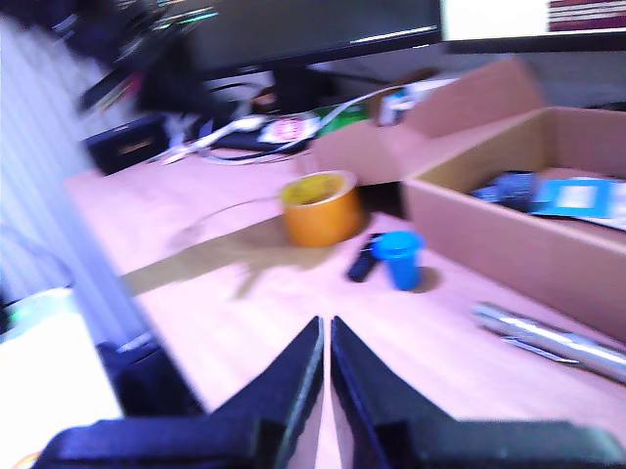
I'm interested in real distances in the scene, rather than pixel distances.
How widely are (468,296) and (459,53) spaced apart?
40.5 centimetres

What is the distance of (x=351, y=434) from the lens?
0.092m

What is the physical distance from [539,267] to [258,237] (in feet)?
1.005

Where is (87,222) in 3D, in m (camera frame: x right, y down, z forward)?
(-0.362, -0.019, 0.701)

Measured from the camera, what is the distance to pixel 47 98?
1035 millimetres

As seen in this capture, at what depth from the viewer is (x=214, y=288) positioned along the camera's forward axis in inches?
17.52

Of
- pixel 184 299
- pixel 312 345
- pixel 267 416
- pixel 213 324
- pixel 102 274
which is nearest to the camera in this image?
pixel 267 416

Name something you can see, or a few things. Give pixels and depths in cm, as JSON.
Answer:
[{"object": "cardboard box", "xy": [510, 225], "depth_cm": 30.9}, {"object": "tape roll", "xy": [322, 207], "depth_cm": 44.3}, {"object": "blue cup", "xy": [398, 257], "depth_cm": 34.9}, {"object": "silver flashlight", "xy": [553, 337], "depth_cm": 27.6}]

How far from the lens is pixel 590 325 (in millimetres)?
291

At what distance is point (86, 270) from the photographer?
119.8cm

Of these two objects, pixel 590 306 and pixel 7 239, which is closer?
pixel 590 306

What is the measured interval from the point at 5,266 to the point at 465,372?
46.74 inches

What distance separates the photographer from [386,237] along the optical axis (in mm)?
368

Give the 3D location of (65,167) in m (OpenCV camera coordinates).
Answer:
(-0.620, -0.164, 1.094)

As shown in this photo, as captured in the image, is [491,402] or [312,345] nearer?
[312,345]

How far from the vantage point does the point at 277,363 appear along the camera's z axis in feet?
0.327

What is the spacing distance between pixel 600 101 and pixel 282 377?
667mm

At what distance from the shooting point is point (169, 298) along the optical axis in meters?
0.450
